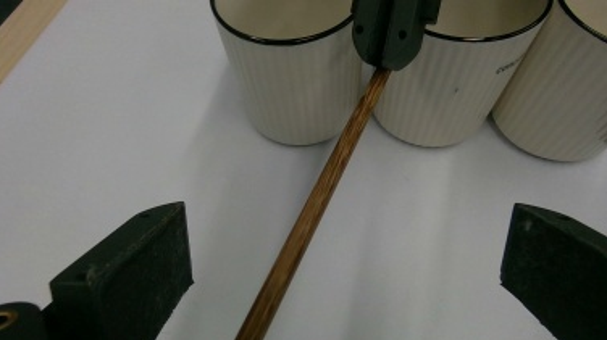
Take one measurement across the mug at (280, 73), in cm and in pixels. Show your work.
Physical size ≈ 7.5 cm
Edges: (236, 73), (359, 73)
Apparent size = 359 - 236 = 123 px
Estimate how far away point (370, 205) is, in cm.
23.7
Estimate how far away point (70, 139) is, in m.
0.280
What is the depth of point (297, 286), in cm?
21.6
